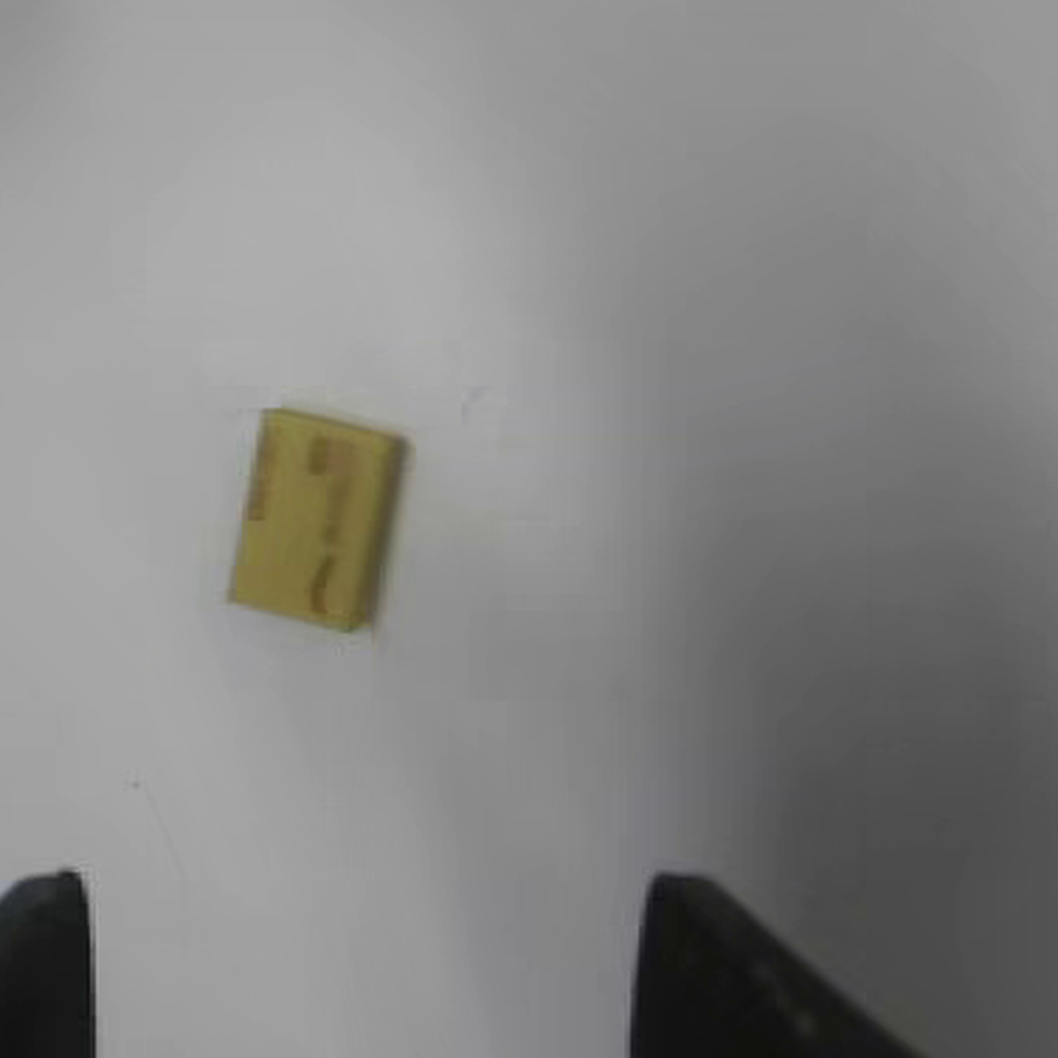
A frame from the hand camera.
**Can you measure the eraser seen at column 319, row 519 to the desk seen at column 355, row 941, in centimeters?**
7.1 cm

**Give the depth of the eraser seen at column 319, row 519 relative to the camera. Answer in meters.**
0.213 m

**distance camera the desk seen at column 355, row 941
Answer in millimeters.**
230 mm

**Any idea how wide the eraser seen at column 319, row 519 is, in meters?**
0.023 m

